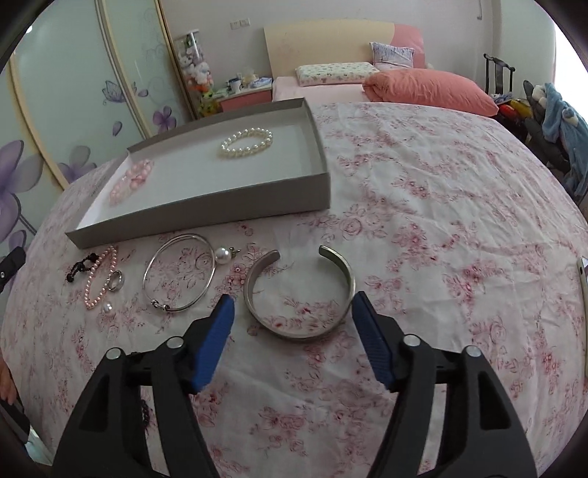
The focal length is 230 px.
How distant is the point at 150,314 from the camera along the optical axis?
0.453ft

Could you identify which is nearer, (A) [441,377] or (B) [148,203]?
(A) [441,377]

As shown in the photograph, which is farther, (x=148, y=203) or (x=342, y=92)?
(x=342, y=92)

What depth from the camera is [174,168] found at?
26.7cm

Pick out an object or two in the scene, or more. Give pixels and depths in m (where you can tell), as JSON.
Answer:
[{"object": "thin silver bangle", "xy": [180, 273]}, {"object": "grey tray", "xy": [206, 213], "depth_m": 0.170}, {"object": "wide silver cuff", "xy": [300, 294], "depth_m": 0.136}, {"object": "white pearl bracelet", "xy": [247, 142]}, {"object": "pink pearl strand", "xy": [98, 283]}, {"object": "loose pearl", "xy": [107, 308], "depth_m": 0.135}]

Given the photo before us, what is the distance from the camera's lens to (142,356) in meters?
0.066

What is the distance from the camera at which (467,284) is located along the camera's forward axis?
0.388 ft

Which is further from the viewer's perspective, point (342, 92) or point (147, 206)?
point (342, 92)

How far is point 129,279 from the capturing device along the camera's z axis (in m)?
0.161

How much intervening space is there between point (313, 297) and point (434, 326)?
77 mm

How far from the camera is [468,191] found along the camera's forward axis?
17.1 cm

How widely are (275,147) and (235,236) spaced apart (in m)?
0.133

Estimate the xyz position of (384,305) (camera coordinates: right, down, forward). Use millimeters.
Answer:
(54, 39, 123)

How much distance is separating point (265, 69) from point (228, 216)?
83.57 inches

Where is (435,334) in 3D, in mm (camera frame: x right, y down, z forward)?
(82, 56, 104)

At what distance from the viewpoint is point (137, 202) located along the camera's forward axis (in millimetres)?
234

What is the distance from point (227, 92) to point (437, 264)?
6.715 feet

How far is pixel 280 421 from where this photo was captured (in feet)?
0.293
